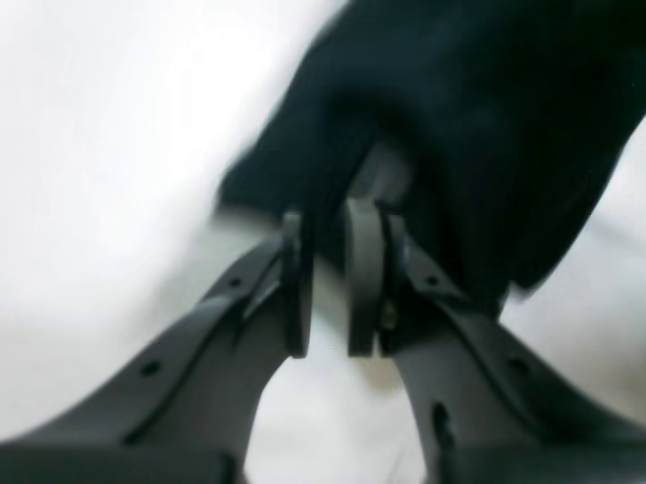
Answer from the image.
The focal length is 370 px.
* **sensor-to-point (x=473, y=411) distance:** 61 millimetres
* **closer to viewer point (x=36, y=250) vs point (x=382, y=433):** Point (x=382, y=433)
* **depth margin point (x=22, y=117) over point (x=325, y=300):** 46 millimetres
